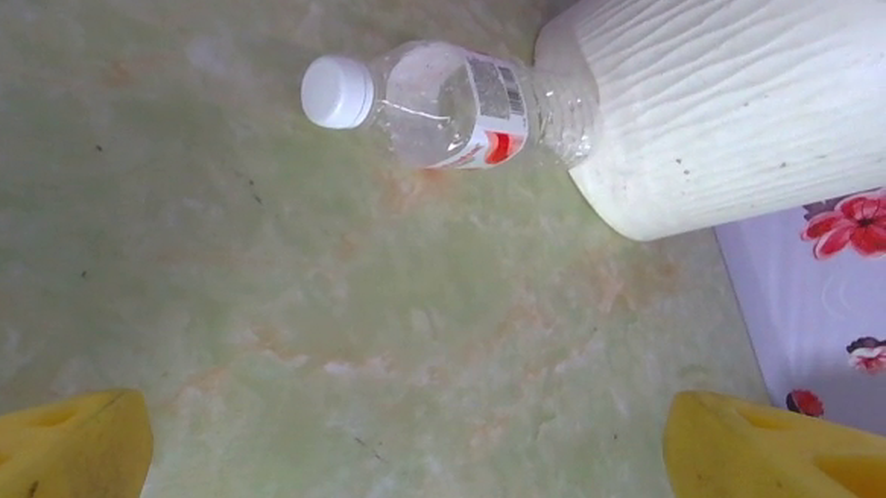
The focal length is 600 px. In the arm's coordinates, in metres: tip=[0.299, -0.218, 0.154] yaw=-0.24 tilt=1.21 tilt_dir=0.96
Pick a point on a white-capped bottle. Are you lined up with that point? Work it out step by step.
White-capped bottle: pixel (449, 107)
Going straight down, the gripper lands at: (91, 458)
Offset right in the picture ~ 0.104 m
Offset up in the picture ~ 0.167 m
Picture right, in the arm's axes = (cos(yaw), sin(yaw)) = (cos(-0.24), sin(-0.24)) = (0.971, -0.238)
Picture up, in the arm's axes = (-sin(yaw), cos(yaw)) = (0.238, 0.971)
Move = offset right * picture right + offset up * picture up = 0.104 * (0.971, -0.238) + 0.167 * (0.238, 0.971) = (0.141, 0.137) m
Target = tip + move = (0.299, -0.218) + (0.141, 0.137) = (0.440, -0.081) m
Length of the move = sqrt(0.141**2 + 0.137**2) = 0.197 m
Lined up (within 0.02 m)? 0.197 >= 0.02, so no
